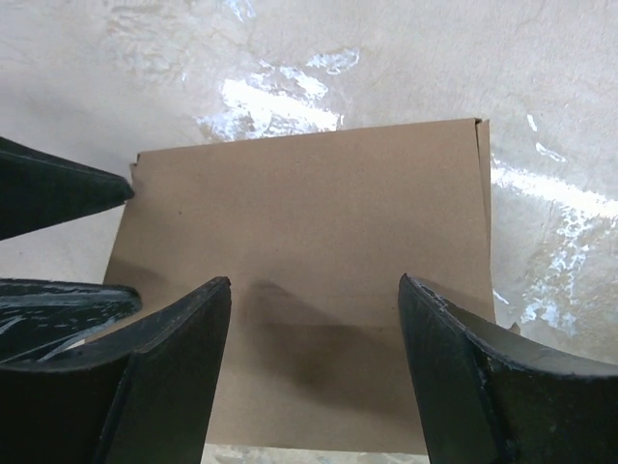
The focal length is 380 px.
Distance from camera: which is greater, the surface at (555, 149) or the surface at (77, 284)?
The surface at (555, 149)

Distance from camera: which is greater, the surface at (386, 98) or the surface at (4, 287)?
The surface at (386, 98)

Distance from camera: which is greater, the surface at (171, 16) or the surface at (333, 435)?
The surface at (171, 16)

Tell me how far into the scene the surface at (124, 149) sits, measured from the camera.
27.7 centimetres

